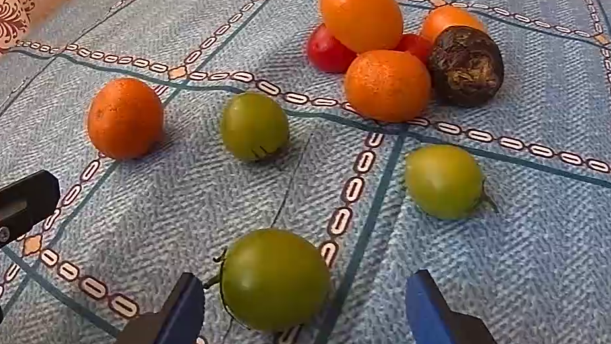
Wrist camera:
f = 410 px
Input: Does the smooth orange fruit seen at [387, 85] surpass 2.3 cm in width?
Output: yes
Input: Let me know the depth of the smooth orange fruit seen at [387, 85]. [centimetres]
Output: It's about 16.8 cm away.
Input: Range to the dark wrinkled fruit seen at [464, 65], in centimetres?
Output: It's about 17.6 cm away.
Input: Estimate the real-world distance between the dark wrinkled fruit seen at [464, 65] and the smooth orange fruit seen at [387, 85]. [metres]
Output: ~0.043 m
